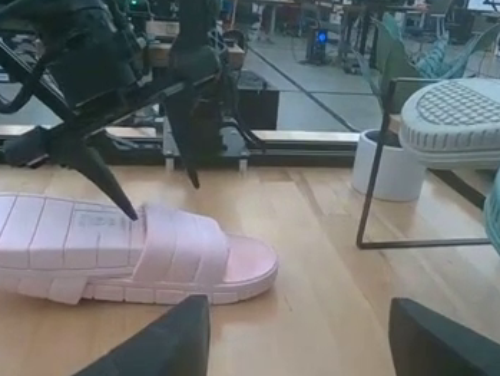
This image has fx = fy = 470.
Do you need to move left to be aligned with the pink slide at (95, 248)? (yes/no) yes
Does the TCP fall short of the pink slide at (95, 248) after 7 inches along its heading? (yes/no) yes
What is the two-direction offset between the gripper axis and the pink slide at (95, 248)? 5.5 inches to the left / 2.8 inches down
